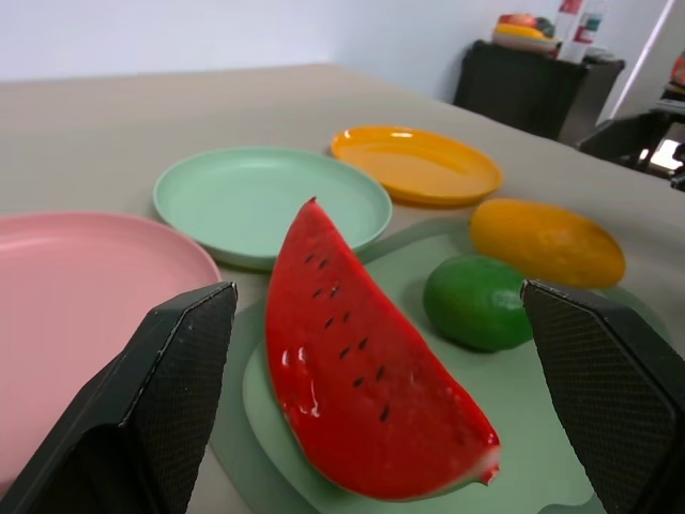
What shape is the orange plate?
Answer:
The orange plate is oval.
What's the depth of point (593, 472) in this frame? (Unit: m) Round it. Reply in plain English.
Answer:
Point (593, 472) has a depth from the camera of 0.07 m.
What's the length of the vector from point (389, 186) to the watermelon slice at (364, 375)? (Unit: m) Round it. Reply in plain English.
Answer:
The actual distance between point (389, 186) and the watermelon slice at (364, 375) is close to 0.28 m.
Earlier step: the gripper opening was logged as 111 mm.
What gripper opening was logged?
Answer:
The logged gripper opening was 111 mm.
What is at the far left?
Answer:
A pink plate.
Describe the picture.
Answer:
A black gripper is positioned over a table with a toy watermelon slice, a green fruit and a yellow-orange fruit on a green surface, near pink, mint green and orange plates.
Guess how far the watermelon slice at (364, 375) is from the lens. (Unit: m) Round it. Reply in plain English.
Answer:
The distance from the camera to the watermelon slice at (364, 375) is 0.15 m.
